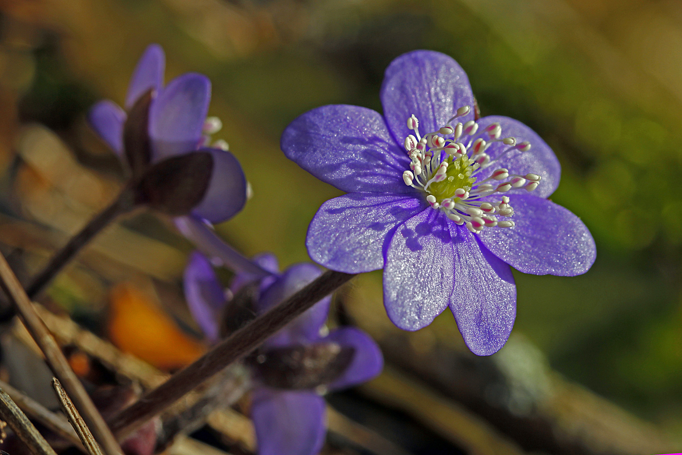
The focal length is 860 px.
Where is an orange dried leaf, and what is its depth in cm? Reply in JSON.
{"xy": [148, 330], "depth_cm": 10.6}
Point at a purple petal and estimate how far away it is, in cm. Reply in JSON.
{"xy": [348, 149], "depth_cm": 7.1}
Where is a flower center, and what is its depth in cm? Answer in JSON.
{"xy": [461, 171], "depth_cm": 7.4}
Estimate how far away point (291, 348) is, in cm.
8.1
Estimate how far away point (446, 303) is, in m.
0.07
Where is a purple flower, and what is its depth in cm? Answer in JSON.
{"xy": [437, 200], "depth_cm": 7.3}
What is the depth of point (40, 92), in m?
0.14
